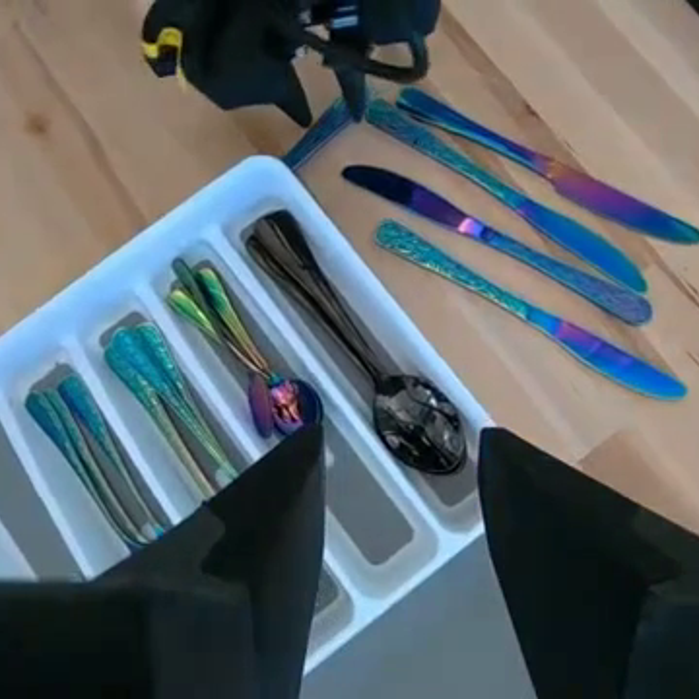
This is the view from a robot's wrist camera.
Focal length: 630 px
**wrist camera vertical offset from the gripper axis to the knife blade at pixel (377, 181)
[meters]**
Up by 0.009 m.

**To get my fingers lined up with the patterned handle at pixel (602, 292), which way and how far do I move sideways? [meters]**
Right by 0.160 m.

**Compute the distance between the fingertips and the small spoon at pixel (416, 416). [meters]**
Approx. 0.284 m.

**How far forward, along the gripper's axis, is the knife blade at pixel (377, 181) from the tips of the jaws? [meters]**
Approx. 0.356 m.

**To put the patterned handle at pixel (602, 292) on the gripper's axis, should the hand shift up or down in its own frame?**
Down.

